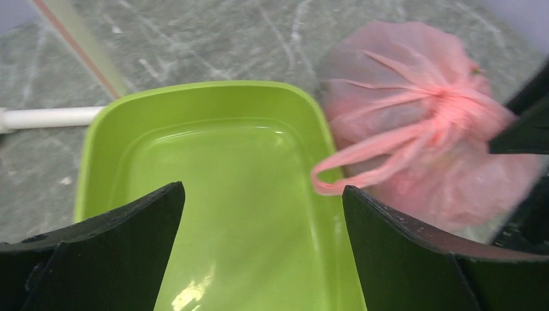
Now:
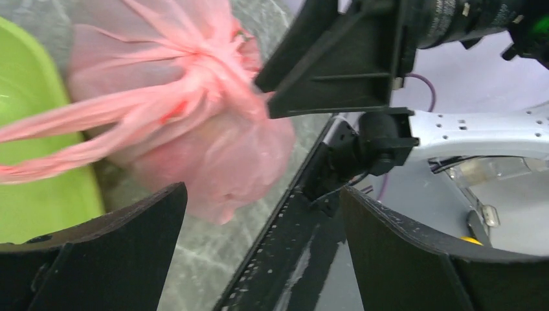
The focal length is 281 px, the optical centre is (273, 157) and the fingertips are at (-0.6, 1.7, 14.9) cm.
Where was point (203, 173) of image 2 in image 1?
[439, 193]
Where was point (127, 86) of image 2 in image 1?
[386, 125]
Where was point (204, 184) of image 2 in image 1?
[438, 202]
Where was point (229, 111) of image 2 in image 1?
[468, 140]
